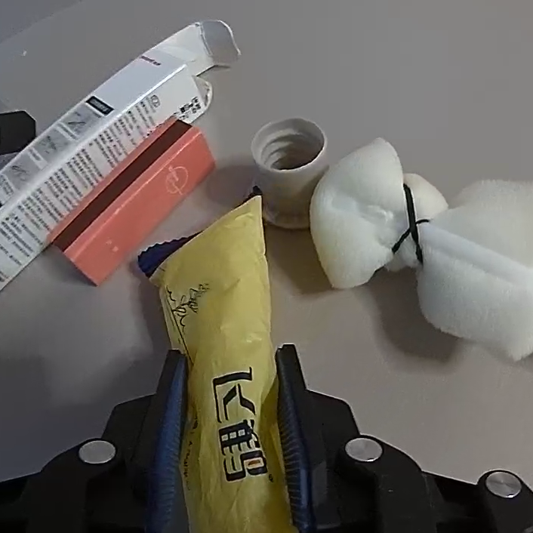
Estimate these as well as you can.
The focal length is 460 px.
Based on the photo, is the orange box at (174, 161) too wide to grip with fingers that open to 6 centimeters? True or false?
false
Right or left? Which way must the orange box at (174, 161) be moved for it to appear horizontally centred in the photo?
right
